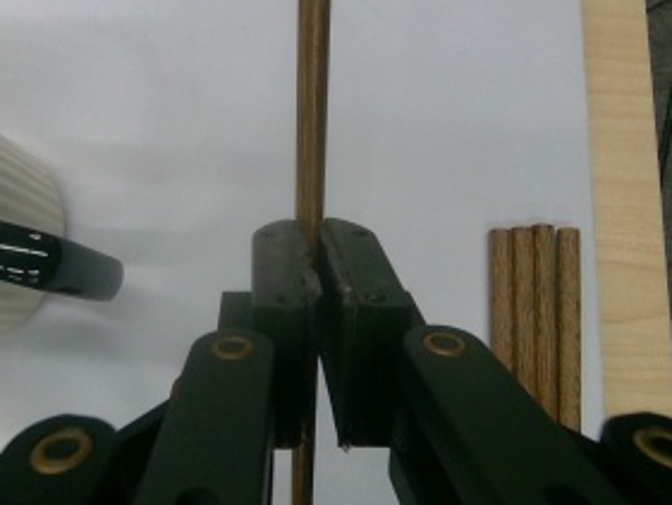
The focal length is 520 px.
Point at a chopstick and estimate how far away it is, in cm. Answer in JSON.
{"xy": [536, 252], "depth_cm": 18.1}
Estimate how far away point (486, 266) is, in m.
0.188
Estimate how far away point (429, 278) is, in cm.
18.9
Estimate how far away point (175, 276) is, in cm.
19.9
